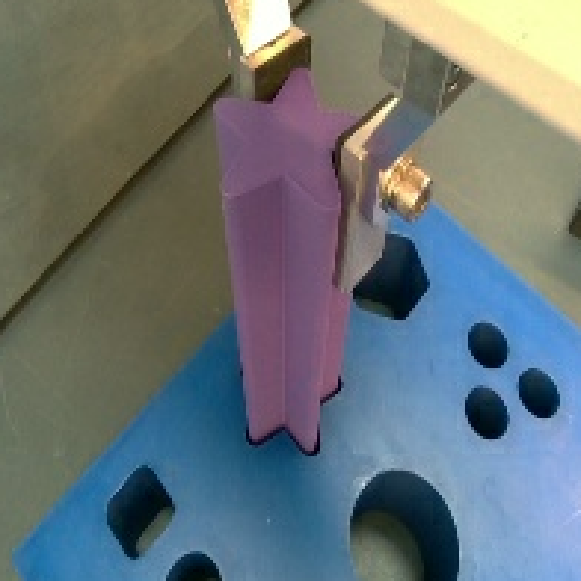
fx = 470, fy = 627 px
How far away does pixel (x=93, y=22) sit from the point where this was shot? Round it. Tell me briefly. 12in, roughly.
what depth is pixel (x=241, y=558) at
Round it. Tell me briefly. 7in from the camera.
Pixel (x=333, y=146) vs pixel (x=19, y=108): is the first one farther from the camera? (yes/no) no
depth of pixel (x=262, y=499)
Round it. Tell me briefly. Approximately 7in.
From the camera, how far is pixel (x=137, y=294)? Round it. Tell me briefly. Roughly 11in from the viewpoint.
Would pixel (x=146, y=484) be more than 5.3in from the camera in this shot? (yes/no) yes
